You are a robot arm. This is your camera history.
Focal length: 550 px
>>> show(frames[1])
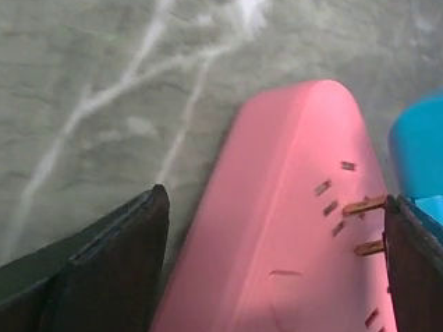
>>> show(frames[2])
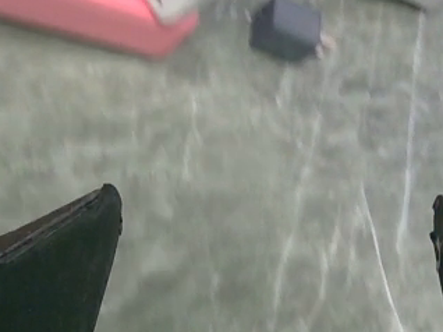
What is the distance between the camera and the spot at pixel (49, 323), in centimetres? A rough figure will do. 12
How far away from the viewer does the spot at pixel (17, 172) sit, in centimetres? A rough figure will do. 25
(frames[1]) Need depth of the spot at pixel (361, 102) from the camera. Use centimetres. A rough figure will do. 21
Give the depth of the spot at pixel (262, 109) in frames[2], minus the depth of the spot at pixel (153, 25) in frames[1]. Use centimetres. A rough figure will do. 16
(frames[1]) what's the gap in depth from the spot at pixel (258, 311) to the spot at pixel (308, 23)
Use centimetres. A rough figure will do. 6
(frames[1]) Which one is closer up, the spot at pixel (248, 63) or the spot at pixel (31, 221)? spot at pixel (31, 221)
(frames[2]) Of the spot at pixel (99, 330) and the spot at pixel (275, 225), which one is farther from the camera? spot at pixel (275, 225)
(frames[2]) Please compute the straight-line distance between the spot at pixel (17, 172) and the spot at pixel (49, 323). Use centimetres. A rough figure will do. 15
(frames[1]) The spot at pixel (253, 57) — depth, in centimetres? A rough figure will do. 18
